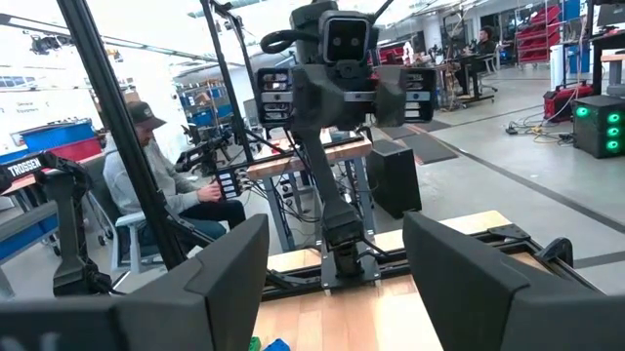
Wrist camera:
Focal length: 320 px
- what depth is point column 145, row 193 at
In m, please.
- About 0.62 m.
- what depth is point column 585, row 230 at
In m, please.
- About 1.90 m.
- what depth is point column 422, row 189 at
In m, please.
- About 2.98 m.
